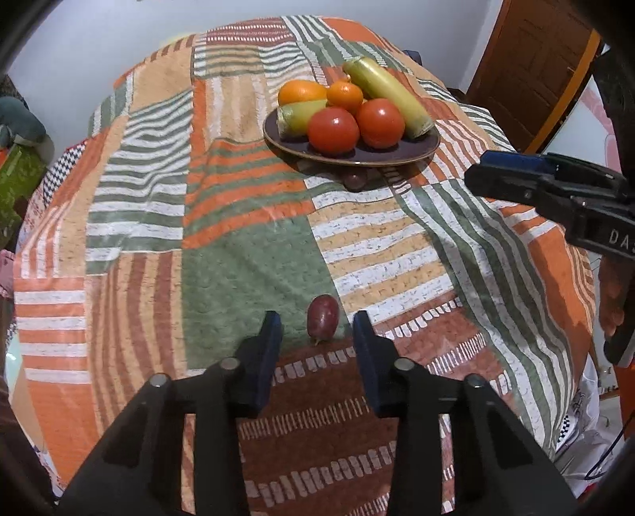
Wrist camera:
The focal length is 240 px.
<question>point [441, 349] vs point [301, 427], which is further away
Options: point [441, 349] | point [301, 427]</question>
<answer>point [441, 349]</answer>
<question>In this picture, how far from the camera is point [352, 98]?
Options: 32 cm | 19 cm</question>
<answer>19 cm</answer>
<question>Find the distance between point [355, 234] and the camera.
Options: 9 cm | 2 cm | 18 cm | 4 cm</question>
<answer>18 cm</answer>
